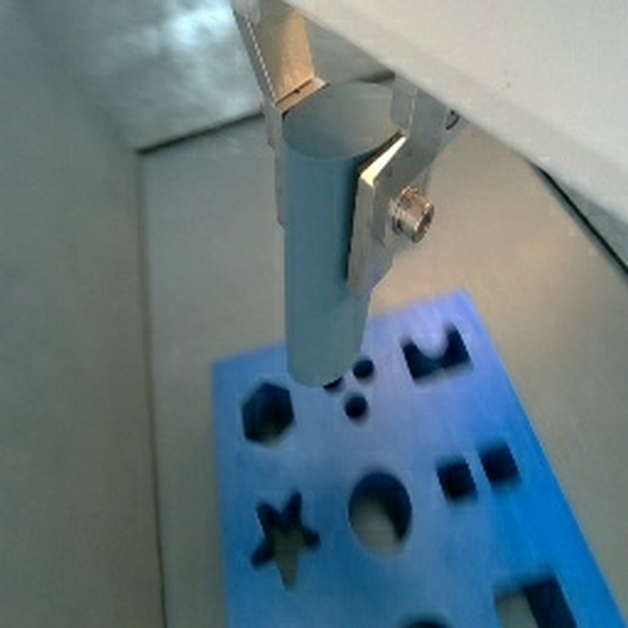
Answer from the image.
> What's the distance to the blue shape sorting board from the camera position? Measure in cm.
26.3
